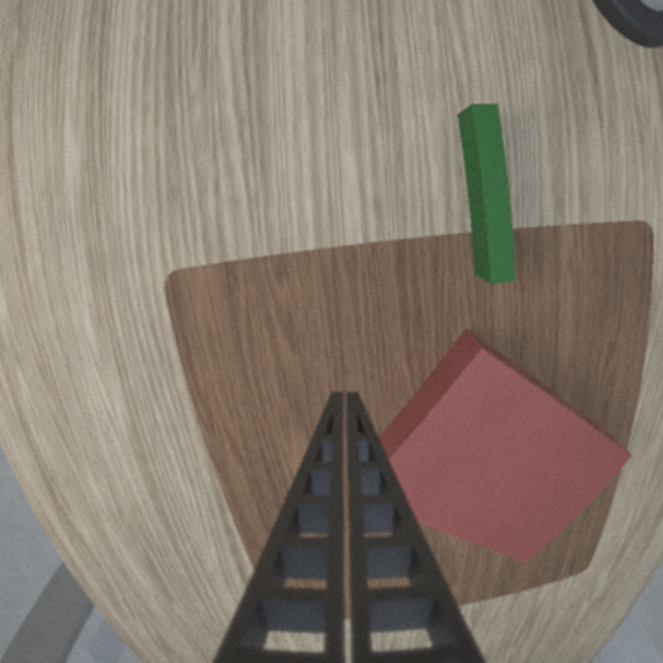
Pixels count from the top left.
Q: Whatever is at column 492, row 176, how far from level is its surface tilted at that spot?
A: Around 0°
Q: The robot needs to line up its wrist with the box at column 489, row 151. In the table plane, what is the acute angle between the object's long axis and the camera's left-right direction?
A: Around 81°
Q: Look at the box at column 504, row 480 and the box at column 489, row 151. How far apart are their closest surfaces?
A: Around 3.3 centimetres
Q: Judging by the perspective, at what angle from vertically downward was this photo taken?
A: Around 19°
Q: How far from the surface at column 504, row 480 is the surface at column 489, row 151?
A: Around 19.8 centimetres
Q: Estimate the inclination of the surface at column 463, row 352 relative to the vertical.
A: Around 0°
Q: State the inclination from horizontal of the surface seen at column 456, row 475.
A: Around 0°
